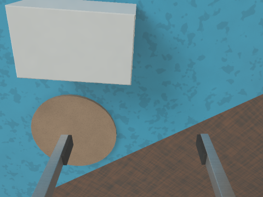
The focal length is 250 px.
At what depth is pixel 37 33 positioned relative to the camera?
19.2 cm

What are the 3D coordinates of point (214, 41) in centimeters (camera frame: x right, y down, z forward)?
(8.4, -5.8, 25.2)

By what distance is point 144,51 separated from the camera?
259 mm

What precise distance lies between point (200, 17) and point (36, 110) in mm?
207

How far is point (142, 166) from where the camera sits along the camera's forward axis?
0.333 meters

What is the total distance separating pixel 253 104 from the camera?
285mm

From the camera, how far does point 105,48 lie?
196 mm

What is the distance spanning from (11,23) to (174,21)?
0.476 ft

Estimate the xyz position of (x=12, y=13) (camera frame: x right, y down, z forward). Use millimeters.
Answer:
(-88, -63, 186)

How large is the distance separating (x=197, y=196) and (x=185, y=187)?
28 mm

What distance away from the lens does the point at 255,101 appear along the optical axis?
0.283 m

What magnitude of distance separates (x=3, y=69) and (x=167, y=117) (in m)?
0.193

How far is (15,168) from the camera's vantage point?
0.341m

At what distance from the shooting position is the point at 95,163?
0.333m

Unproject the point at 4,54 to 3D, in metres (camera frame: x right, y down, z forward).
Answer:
(-0.135, -0.047, 0.265)

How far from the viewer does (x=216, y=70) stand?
267 millimetres
